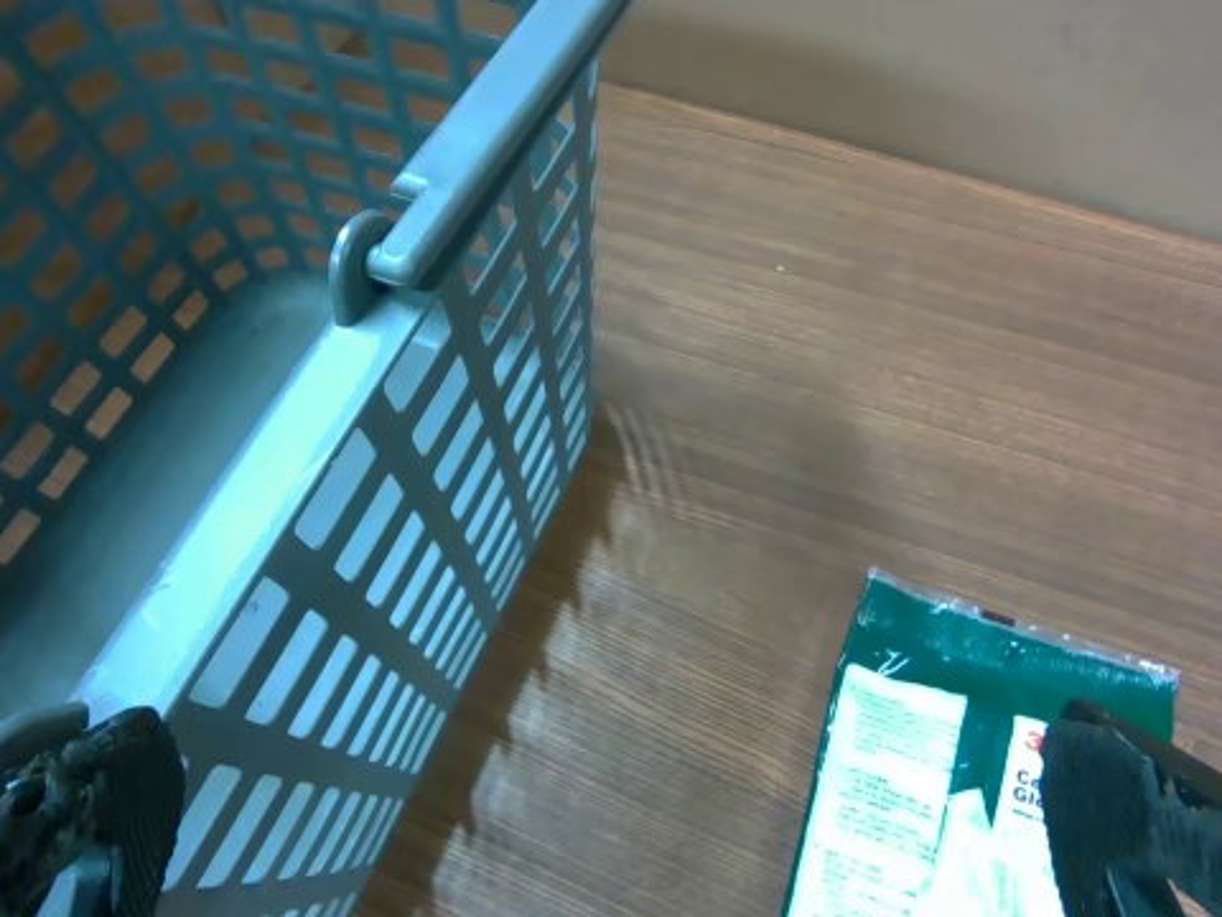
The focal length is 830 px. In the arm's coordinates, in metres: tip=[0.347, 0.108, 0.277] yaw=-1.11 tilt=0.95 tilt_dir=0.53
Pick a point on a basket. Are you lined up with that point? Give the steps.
Basket: at (194, 258)
Spot straight below the gripper: (675, 863)
Error right in the image ≈ -0.248 m
Error up in the image ≈ 0.290 m
Image right, in the arm's axes = (cos(yaw), sin(yaw)) = (cos(-1.11), sin(-1.11)) = (0.445, -0.896)
Image up, in the arm's axes = (-sin(yaw), cos(yaw)) = (0.896, 0.445)
Move = error right × image right + error up × image up = -0.248 × (0.445, -0.896) + 0.290 × (0.896, 0.445) = (0.149, 0.351) m
Goal = tip + move = (0.347, 0.108) + (0.149, 0.351) = (0.496, 0.459) m
Length of the move = √(0.149² + 0.351²) = 0.381 m
Lined up (within 0.02 m)? 0.381 ≥ 0.02, so no
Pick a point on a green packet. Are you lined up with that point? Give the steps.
Green packet: at (958, 678)
Spot straight below the gripper: (675, 863)
Error right in the image ≈ 0.125 m
Error up in the image ≈ 0.073 m
Image right, in the arm's axes = (cos(yaw), sin(yaw)) = (cos(-1.11), sin(-1.11)) = (0.445, -0.896)
Image up, in the arm's axes = (-sin(yaw), cos(yaw)) = (0.896, 0.445)
Move = error right × image right + error up × image up = 0.125 × (0.445, -0.896) + 0.073 × (0.896, 0.445) = (0.121, -0.080) m
Goal = tip + move = (0.347, 0.108) + (0.121, -0.080) = (0.468, 0.028) m
Length of the move = √(0.121² + (-0.080)²) = 0.145 m
Lined up (within 0.02 m)? 0.145 ≥ 0.02, so no
